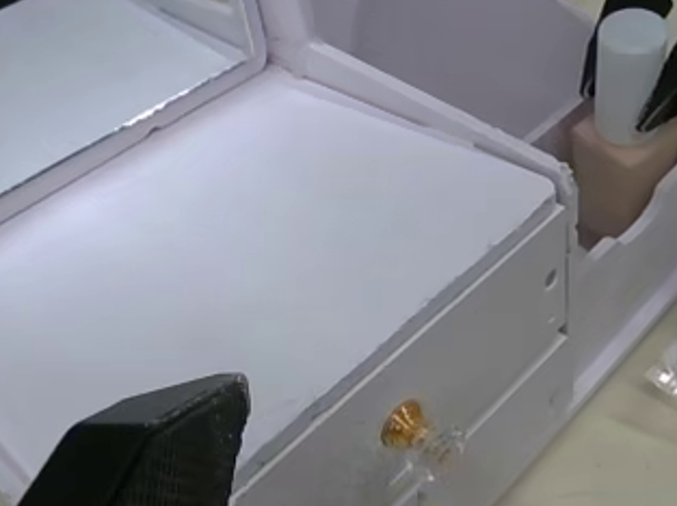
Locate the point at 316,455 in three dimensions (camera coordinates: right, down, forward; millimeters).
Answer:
(-5, 46, 195)

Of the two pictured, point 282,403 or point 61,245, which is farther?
point 61,245

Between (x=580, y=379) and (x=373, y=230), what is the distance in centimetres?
12.4

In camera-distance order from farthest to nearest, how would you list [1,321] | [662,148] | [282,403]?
[662,148] → [1,321] → [282,403]

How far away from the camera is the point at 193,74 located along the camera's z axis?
29.3 cm

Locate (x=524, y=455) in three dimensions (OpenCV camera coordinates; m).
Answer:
(0.063, 0.069, 0.283)

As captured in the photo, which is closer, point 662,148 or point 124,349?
point 124,349

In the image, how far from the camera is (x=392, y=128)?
27.2cm

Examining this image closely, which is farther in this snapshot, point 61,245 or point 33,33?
point 33,33

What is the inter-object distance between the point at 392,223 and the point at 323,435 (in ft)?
0.225

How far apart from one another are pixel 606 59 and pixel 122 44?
6.60 inches

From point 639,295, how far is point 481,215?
123 millimetres

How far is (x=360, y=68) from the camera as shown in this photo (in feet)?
0.917

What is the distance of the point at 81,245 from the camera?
0.259 m

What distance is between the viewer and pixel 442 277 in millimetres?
219

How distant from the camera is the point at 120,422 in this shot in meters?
0.078

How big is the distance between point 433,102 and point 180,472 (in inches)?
7.90

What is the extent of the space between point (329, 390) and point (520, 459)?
0.379 feet

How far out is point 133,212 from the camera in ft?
0.873

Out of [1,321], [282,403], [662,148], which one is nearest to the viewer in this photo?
[282,403]

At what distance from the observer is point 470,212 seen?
23.5 centimetres

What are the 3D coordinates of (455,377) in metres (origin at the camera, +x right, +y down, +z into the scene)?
(0.031, 0.033, 0.227)

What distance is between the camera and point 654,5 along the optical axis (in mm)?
310
